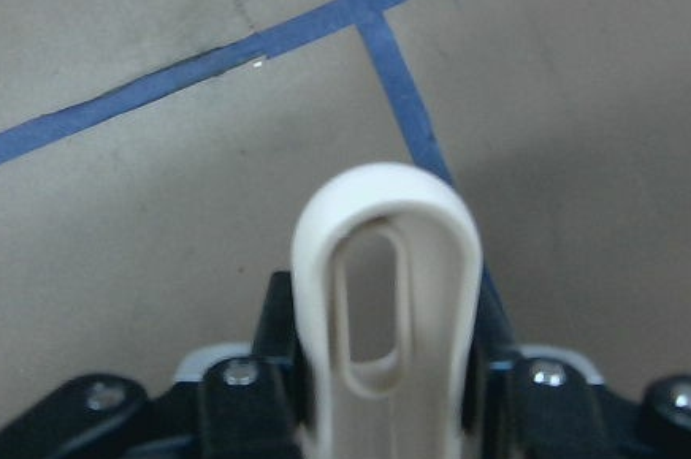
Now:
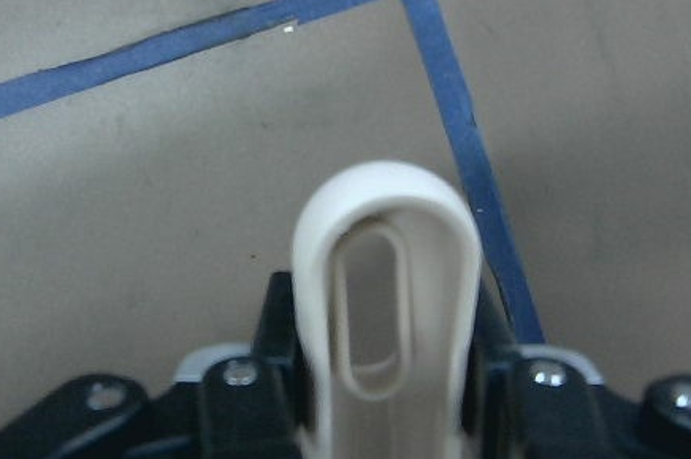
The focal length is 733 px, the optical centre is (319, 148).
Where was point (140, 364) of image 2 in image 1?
[147, 371]
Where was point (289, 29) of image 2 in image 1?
[258, 64]
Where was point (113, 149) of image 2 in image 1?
[110, 181]
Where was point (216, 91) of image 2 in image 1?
[197, 123]
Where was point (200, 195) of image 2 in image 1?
[189, 218]
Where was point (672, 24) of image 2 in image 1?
[611, 35]
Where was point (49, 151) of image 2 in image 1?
[55, 186]
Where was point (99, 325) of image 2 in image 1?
[109, 337]
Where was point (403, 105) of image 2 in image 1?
[366, 126]
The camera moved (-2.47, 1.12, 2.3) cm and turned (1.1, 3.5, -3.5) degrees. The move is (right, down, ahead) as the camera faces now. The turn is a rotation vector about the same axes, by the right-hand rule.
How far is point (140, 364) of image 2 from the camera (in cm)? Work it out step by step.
Same point in image 1: (147, 371)
Lens distortion: small
With the camera's turn undone = (147, 371) rotated by (-1.1, -3.5, 3.5) degrees = (84, 378)
Disparity in x = 84 - 140 = -56 px
Pixels from centre = 84 - 319 = -235 px
Depth = (focal length × move right - pixels from centre × move ahead) / disparity = (733 × (-2.47) - (-235) × 2.3) / (-56) = (-1810.51 - (-540.5)) / (-56) = -1270.01 / (-56) = 22.7 cm
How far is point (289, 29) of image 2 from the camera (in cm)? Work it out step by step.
Same point in image 1: (258, 64)
Lens distortion: small
With the camera's turn undone = (258, 64) rotated by (-1.1, -3.5, 3.5) degrees = (218, 73)
Disparity in x = 218 - 289 = -71 px
Pixels from centre = 218 - 319 = -101 px
Depth = (focal length × move right - pixels from centre × move ahead) / disparity = (733 × (-2.47) - (-101) × 2.3) / (-71) = (-1810.51 - (-232.3)) / (-71) = -1578.21 / (-71) = 22.2 cm
